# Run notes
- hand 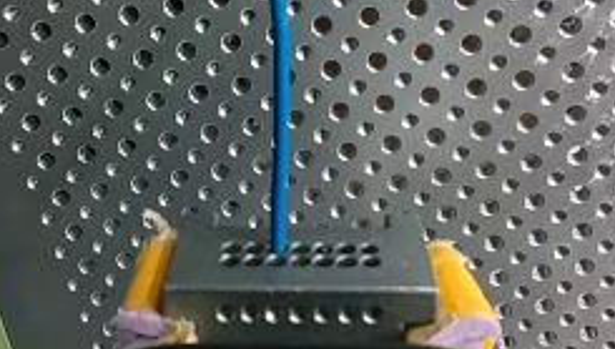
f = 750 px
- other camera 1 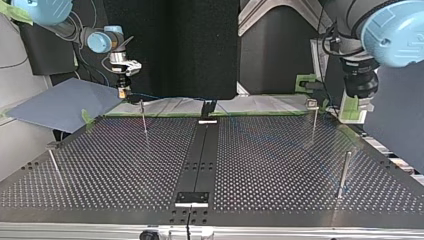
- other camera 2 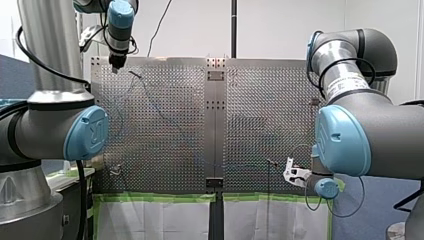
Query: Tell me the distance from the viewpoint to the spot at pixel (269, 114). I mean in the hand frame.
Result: ~33.7 cm.
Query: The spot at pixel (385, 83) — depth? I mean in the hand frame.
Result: ~32.9 cm.
